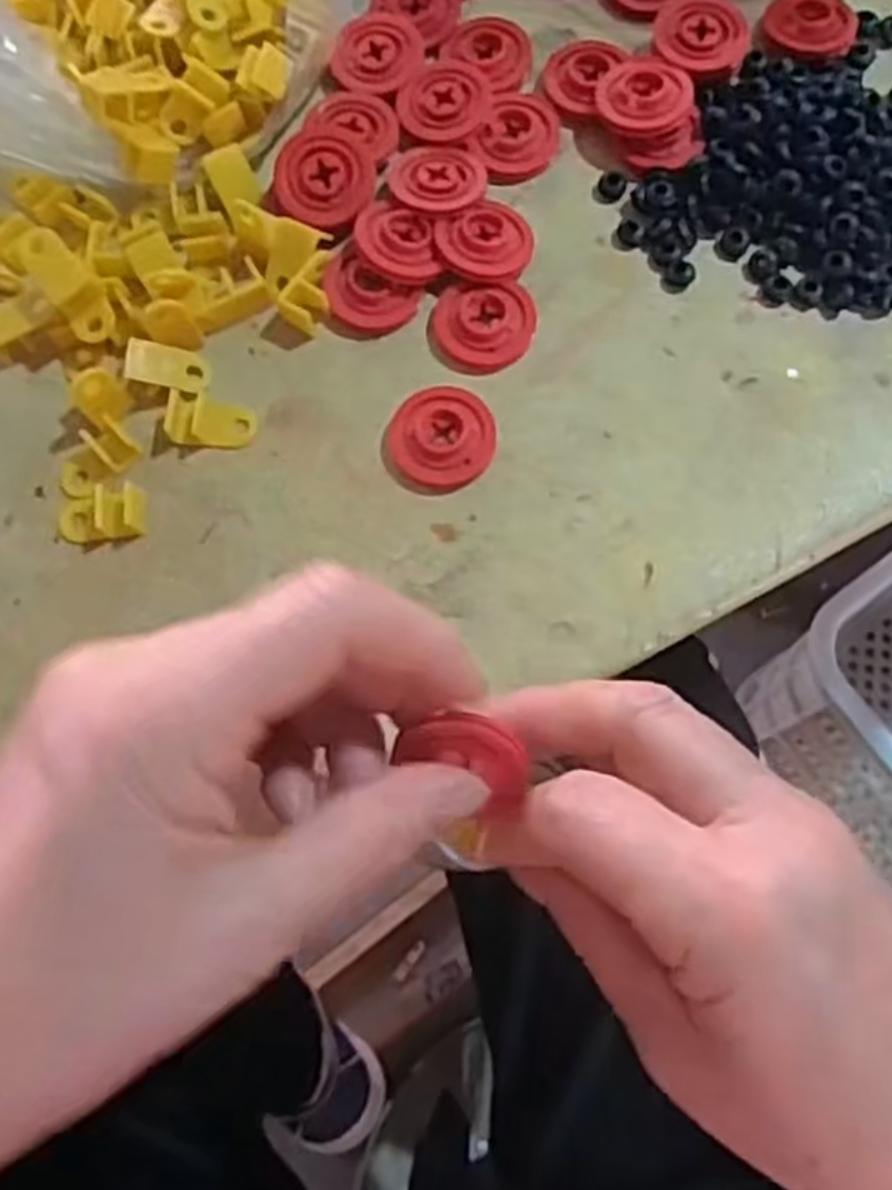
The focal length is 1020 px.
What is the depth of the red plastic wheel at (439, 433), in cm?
31.5
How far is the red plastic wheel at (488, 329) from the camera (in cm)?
32.8
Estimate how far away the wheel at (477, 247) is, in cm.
33.4
